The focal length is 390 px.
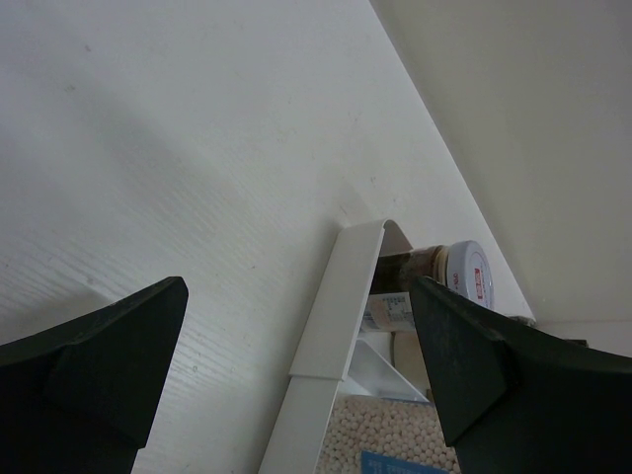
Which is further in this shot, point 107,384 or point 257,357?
point 257,357

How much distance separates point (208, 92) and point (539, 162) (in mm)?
536

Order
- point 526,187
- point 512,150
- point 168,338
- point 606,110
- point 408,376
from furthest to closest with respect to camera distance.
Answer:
point 526,187 > point 512,150 > point 606,110 > point 408,376 > point 168,338

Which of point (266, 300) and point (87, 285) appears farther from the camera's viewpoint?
point (266, 300)

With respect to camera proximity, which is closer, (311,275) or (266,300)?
(266,300)

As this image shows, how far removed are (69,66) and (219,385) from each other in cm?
17.1

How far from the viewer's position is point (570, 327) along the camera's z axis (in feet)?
2.866

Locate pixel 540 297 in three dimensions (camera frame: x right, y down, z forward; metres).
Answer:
(0.506, 0.120, 0.832)

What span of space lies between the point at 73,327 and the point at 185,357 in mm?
105

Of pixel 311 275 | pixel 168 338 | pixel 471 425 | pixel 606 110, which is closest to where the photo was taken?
pixel 471 425

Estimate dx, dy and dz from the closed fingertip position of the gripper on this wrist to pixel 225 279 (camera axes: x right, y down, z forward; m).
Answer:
(-0.043, 0.005, 0.070)

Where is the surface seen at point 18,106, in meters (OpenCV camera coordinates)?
(-0.118, -0.055, 0.155)

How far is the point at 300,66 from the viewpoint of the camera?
0.313 meters

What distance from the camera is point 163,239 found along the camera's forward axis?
0.194 meters

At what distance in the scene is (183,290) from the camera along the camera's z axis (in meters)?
0.153

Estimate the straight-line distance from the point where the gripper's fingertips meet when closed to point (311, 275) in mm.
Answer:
130

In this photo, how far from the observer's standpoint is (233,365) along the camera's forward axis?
0.214m

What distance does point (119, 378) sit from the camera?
10.1 cm

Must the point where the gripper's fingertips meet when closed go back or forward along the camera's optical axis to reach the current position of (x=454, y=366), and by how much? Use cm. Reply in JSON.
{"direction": "back", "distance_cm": 4.5}

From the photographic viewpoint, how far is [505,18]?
0.445 metres

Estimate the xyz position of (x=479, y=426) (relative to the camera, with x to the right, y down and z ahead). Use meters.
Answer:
(0.040, 0.043, 0.089)

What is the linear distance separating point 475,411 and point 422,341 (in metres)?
0.045

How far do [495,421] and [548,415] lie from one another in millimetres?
21

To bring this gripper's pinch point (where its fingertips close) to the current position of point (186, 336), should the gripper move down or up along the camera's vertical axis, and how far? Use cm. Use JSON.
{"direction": "down", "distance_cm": 3.1}

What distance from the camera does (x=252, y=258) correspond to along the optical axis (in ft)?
0.781

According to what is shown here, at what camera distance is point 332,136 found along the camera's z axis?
332 millimetres

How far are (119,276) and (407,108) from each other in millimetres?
405
